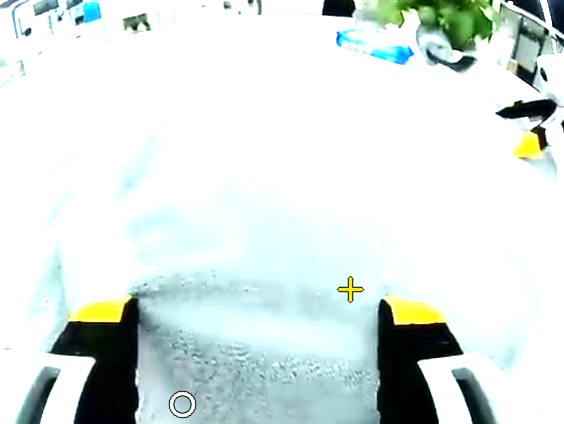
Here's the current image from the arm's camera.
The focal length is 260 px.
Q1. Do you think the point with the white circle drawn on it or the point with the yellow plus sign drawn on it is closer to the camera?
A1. The point with the white circle drawn on it is nearer the lens.

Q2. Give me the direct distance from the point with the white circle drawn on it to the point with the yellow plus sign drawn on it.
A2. Best guess: 9.4 cm.

